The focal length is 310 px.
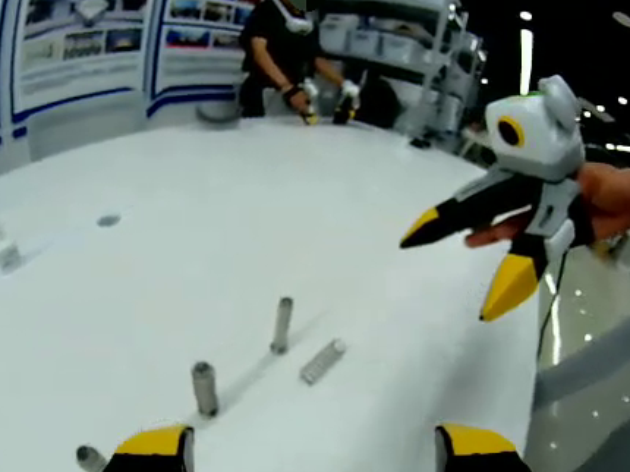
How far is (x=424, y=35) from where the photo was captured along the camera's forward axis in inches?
114.53

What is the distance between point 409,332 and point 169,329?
0.247m

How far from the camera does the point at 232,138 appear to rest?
0.907 metres

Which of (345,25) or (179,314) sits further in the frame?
(345,25)

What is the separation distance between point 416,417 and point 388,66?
2502 millimetres

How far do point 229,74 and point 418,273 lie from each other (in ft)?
8.166

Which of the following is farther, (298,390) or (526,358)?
(526,358)

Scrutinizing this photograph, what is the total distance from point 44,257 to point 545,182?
55.6 centimetres

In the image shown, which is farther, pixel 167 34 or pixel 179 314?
pixel 167 34

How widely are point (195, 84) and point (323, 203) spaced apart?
2115 millimetres

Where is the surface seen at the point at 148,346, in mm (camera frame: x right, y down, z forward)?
(-149, 93, 235)

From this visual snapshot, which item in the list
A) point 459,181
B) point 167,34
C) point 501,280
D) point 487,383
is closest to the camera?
point 501,280

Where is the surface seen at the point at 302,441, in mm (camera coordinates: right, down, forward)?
(-9, 148, 190)

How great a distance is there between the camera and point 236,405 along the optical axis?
20.7cm

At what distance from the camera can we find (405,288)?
385mm

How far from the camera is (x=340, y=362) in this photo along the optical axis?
0.263m

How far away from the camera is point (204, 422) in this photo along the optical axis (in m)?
0.187

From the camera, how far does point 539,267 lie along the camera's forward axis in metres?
0.151

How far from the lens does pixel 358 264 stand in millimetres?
412

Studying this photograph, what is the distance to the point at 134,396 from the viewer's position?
190 millimetres

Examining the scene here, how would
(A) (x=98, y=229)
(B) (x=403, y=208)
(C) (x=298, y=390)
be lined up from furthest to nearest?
(B) (x=403, y=208) → (A) (x=98, y=229) → (C) (x=298, y=390)

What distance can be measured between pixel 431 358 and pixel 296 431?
16.2cm

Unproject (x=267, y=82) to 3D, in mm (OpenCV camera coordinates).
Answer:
(-219, -737, 1346)
